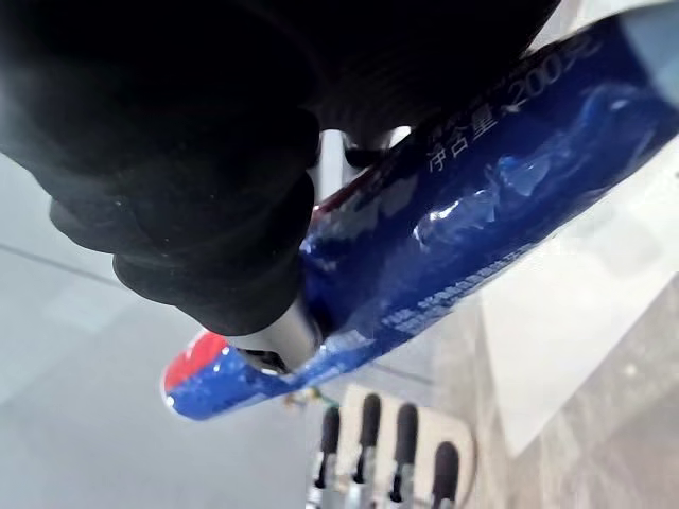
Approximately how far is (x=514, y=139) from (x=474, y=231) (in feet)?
0.07

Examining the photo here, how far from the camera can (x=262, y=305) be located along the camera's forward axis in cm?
7.2

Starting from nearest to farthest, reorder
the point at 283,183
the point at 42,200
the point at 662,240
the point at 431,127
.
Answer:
the point at 283,183 → the point at 431,127 → the point at 662,240 → the point at 42,200

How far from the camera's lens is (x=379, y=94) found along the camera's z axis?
0.233 ft

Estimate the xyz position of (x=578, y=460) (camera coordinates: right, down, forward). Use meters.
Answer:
(0.113, 0.088, 0.146)

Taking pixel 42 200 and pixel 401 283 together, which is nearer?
pixel 401 283

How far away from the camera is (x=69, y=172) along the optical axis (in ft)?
0.14

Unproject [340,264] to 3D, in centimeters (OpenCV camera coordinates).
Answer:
(0.2, -0.1, 9.6)

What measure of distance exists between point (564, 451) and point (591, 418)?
0.02 meters

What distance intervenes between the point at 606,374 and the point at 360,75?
170mm

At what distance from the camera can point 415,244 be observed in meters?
0.08

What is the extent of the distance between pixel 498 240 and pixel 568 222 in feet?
0.06

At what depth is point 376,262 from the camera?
90 mm

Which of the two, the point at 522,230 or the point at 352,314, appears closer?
the point at 522,230

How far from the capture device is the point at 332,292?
99 millimetres

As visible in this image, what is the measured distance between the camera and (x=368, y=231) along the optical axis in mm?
89

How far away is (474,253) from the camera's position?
79 mm
